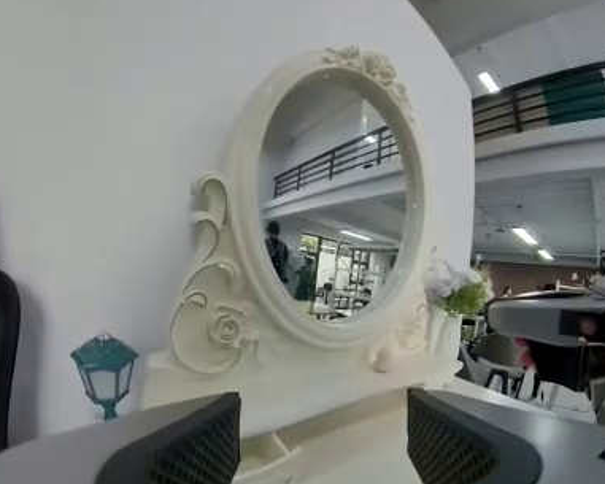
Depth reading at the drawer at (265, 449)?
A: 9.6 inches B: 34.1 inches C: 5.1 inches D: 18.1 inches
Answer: A
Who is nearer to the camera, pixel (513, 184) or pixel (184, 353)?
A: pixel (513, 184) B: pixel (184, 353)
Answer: B
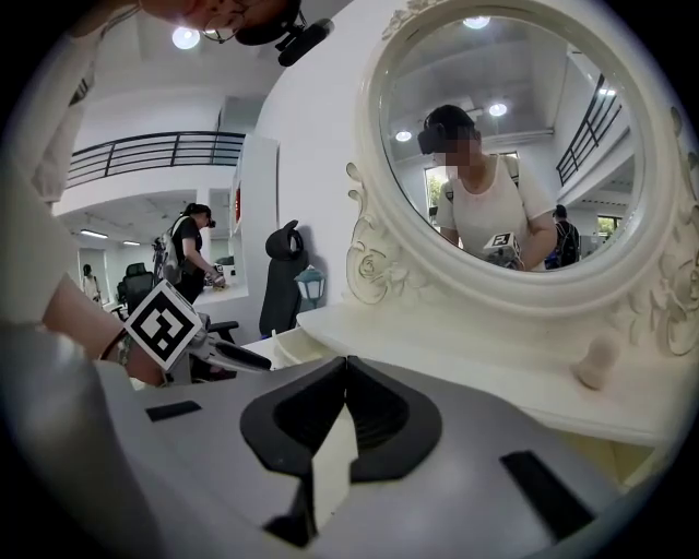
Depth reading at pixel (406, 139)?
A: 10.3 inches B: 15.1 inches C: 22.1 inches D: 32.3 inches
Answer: A
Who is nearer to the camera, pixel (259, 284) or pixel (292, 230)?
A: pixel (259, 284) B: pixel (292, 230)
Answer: B
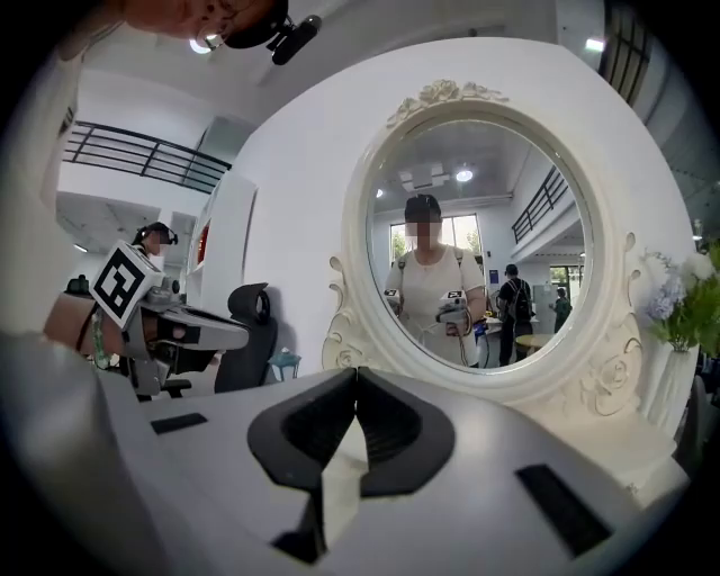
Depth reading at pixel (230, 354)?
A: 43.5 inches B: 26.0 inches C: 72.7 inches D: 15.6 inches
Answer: B
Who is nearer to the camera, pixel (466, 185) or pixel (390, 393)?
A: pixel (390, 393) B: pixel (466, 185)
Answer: A
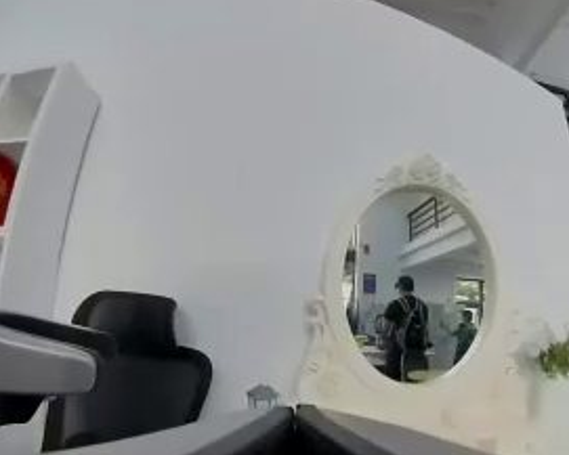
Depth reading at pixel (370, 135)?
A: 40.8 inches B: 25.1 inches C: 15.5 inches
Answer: A
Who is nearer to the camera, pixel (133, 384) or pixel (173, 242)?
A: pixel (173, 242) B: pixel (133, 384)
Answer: B
